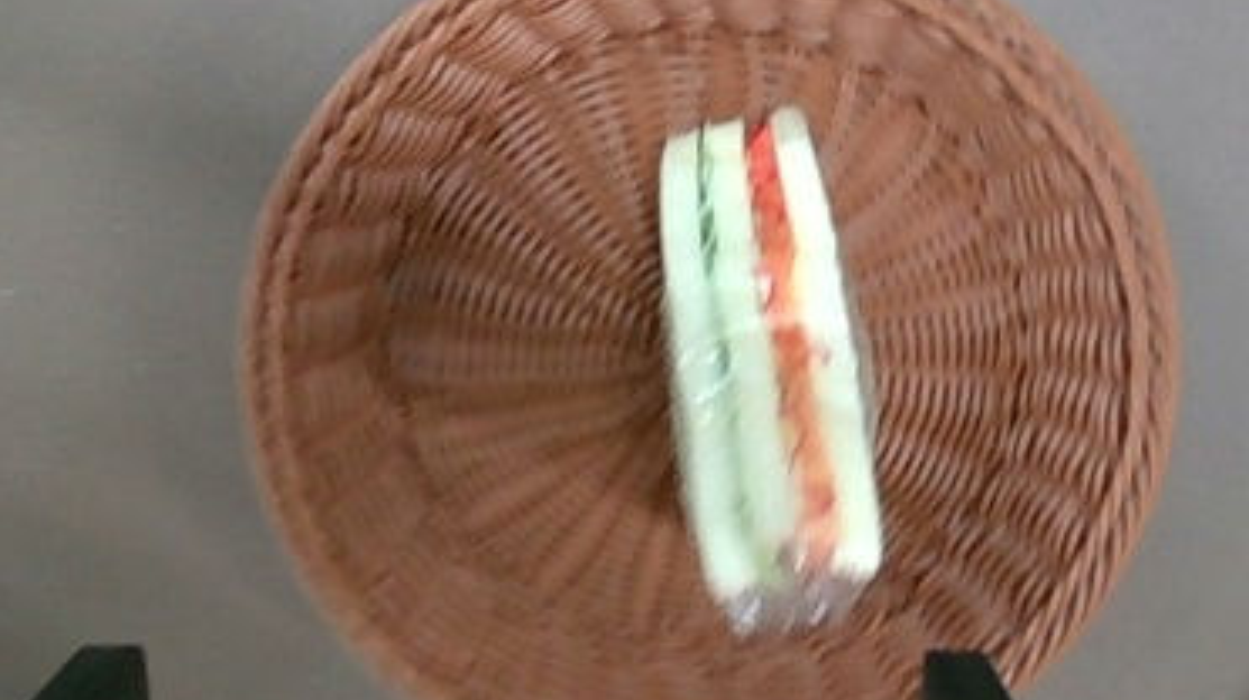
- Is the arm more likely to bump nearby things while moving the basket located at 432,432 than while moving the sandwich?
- yes
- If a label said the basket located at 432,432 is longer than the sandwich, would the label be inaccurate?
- no
